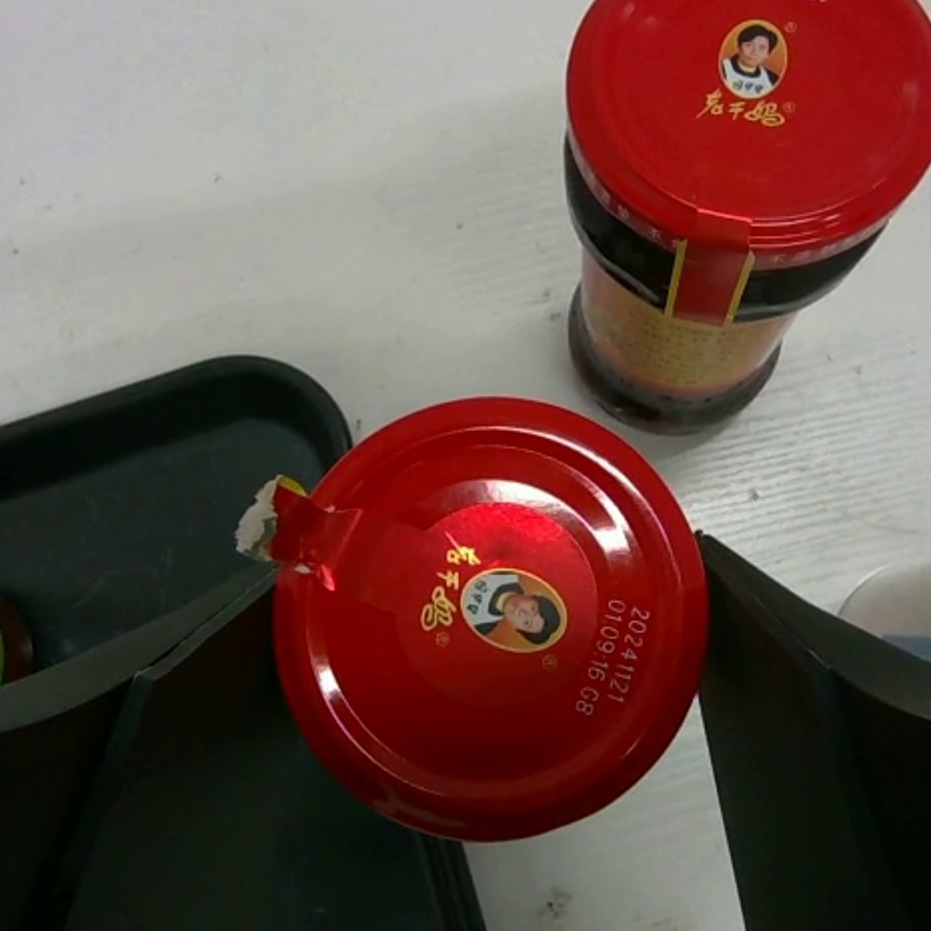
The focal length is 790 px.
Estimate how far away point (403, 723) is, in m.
0.107
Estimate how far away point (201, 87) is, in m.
0.298
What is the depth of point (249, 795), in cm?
10.9
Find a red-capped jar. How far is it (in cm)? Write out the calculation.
Position in the image: (757, 111)
Edges: (569, 201), (901, 201)
Size in pixels = 901 - 569 = 332 px
Real size: about 5.9 cm
Depth = focal length * real size / size in pixels = 790 * 5.9 / 332 = 14.0 cm
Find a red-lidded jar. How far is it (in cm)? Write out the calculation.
Position in the image: (491, 589)
Edges: (286, 695), (693, 542)
Size in pixels = sqrt((693 - 286)^2 + (695 - 542)^2) = 435 px
Real size: about 6.2 cm
Depth = focal length * real size / size in pixels = 790 * 6.2 / 435 = 11.3 cm
